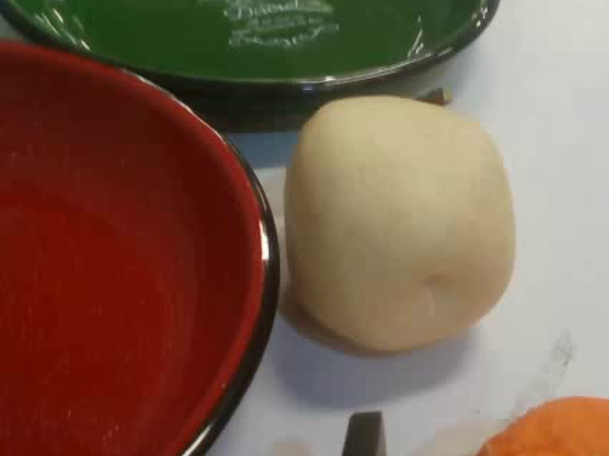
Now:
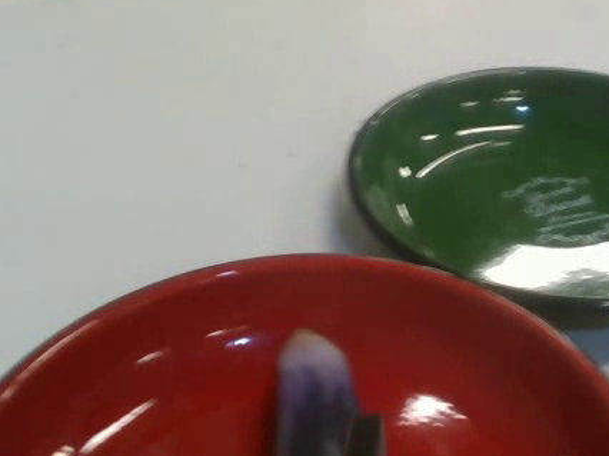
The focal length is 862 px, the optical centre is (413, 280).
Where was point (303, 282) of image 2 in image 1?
out of view
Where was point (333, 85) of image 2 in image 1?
out of view
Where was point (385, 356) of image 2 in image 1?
[9, 159]
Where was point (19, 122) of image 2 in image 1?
out of view
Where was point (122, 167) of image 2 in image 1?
out of view
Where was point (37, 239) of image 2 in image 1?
out of view
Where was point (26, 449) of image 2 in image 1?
out of view
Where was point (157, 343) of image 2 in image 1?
out of view
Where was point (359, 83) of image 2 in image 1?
out of view
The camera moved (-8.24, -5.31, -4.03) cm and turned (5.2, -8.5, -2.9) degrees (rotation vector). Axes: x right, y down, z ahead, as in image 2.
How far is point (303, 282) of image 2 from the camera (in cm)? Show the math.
Match in image 1: out of view, so can't triangulate
Depth ≈ 37.6 cm
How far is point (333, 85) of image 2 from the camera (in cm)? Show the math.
Match in image 1: out of view, so can't triangulate
Depth ≈ 58.1 cm
